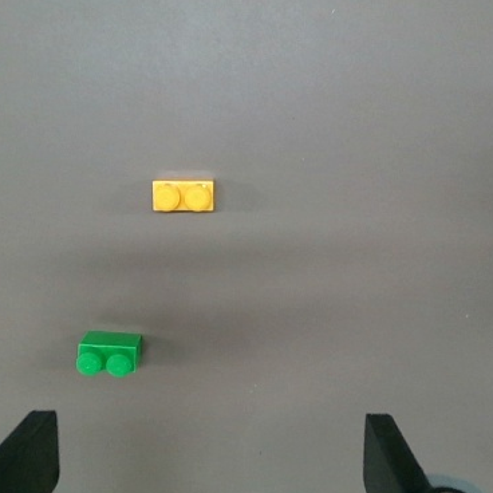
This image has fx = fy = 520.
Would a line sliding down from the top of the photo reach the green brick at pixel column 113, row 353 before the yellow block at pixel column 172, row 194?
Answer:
No.
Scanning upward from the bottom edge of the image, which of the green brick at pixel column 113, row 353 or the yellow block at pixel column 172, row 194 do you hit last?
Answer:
The yellow block.
